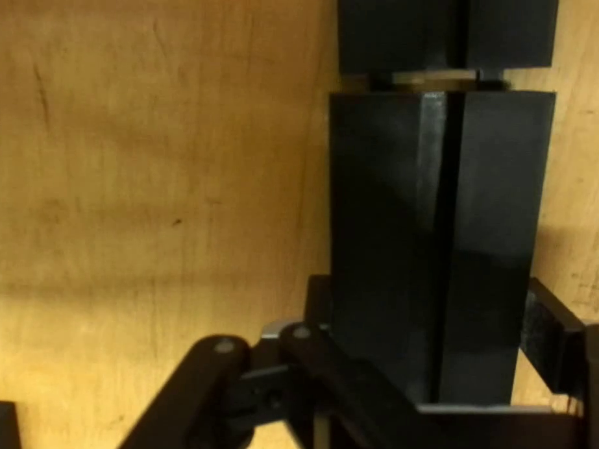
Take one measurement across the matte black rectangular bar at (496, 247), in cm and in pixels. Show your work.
True size: about 2.4 cm
Opposite edges: (454, 243), (532, 251)
Size in the image = sqrt((532 - 454)^2 + (251 - 243)^2) = 78 px
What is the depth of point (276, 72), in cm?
15.5
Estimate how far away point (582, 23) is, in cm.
15.2
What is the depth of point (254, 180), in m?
0.17
